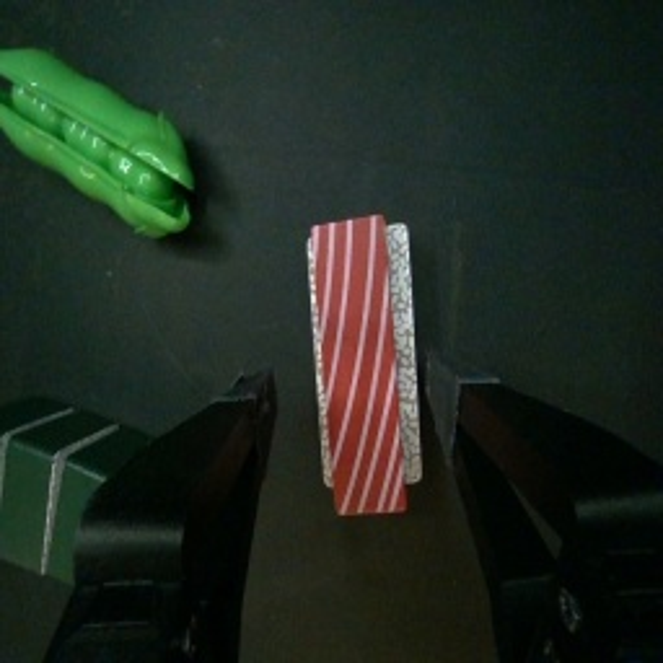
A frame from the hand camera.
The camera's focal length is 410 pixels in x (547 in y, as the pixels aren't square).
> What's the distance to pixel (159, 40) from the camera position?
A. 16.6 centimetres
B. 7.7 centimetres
A
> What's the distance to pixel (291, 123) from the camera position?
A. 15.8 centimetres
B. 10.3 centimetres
A
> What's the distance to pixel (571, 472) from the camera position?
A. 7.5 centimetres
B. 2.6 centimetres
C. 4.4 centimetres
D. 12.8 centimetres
A
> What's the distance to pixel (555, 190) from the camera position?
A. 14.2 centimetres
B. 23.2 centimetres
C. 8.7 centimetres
A
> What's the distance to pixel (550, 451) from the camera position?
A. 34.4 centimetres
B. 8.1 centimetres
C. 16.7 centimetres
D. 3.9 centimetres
B
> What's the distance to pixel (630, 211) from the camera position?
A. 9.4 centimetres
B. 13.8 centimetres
B
